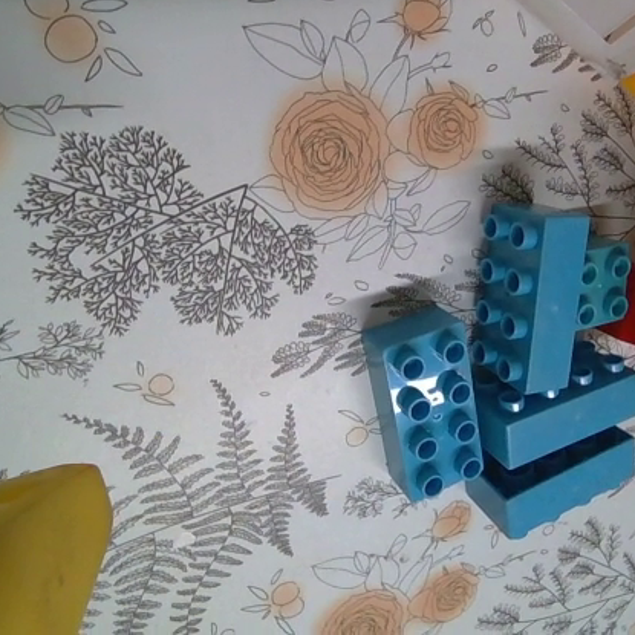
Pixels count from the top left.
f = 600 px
Could you tell me the width of the taller blue brick at pixel (531, 268) in cm? Just the number.

3.5

Work out how far the taller blue brick at pixel (531, 268) is from the camera's viewpoint. I need it in cm. Just the number.

20.2

The taller blue brick at pixel (531, 268) — real length in cm? Just the number.

6.4

